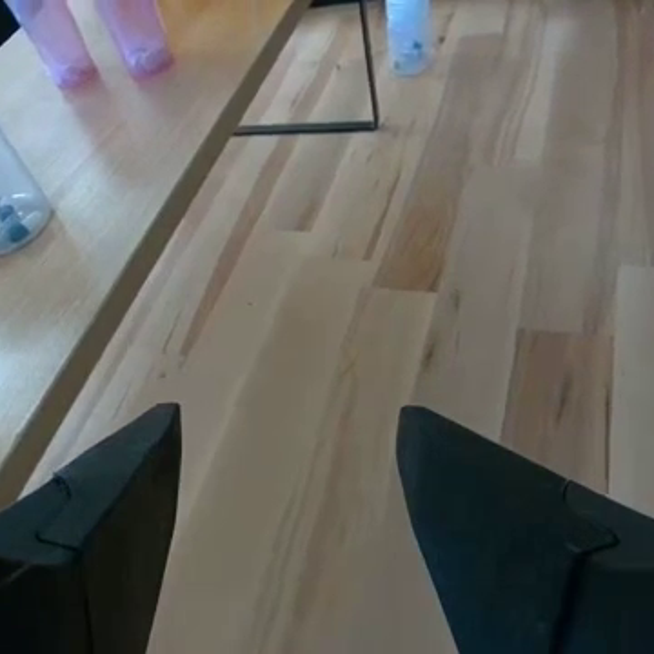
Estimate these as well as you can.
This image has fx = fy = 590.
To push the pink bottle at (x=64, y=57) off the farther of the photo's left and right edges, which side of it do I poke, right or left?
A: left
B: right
A

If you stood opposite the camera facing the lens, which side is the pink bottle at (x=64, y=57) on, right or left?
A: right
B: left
A

